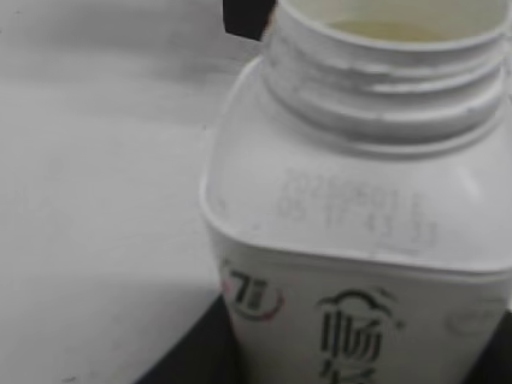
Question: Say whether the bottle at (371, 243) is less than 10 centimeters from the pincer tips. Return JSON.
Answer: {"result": true}

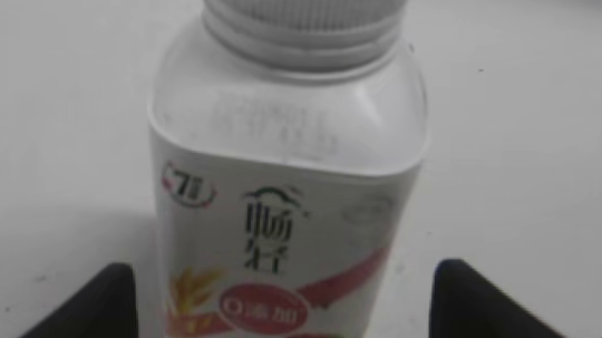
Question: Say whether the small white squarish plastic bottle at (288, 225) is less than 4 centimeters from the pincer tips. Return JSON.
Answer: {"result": true}

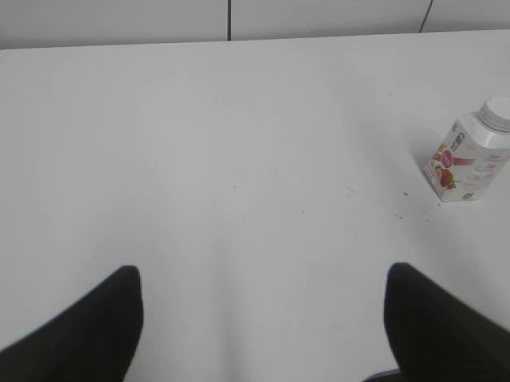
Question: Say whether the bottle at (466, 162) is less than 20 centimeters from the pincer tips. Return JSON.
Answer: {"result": false}

